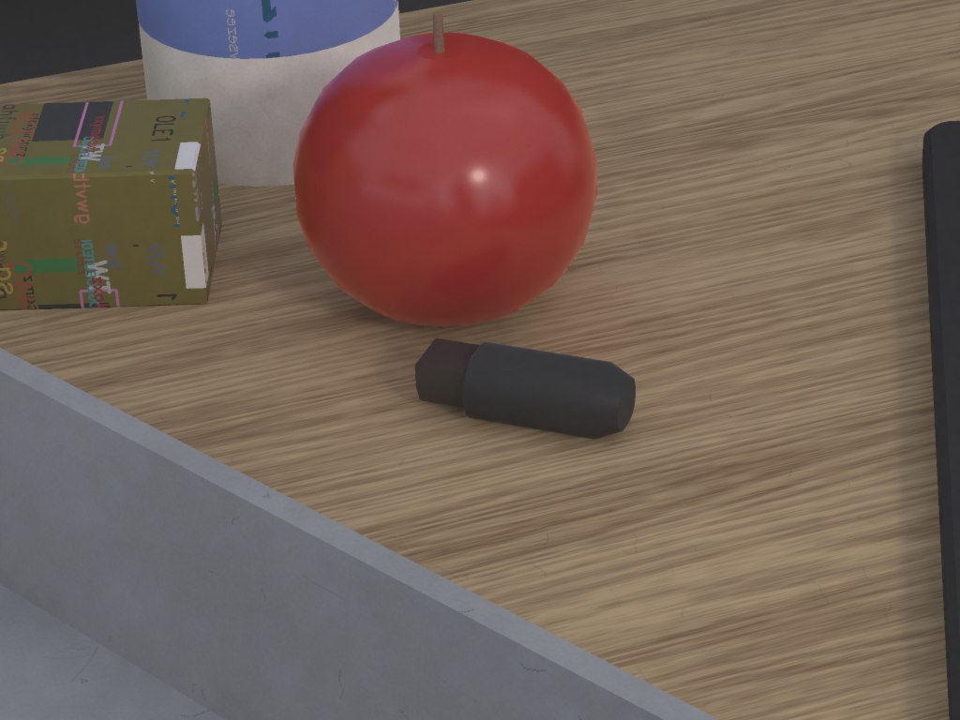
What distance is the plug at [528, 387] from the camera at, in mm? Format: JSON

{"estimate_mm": 631}

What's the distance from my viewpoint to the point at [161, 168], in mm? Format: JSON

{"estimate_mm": 681}

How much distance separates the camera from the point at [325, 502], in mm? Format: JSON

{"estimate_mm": 616}

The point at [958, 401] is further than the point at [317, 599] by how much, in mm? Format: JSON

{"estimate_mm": 121}

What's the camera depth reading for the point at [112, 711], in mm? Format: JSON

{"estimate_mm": 547}

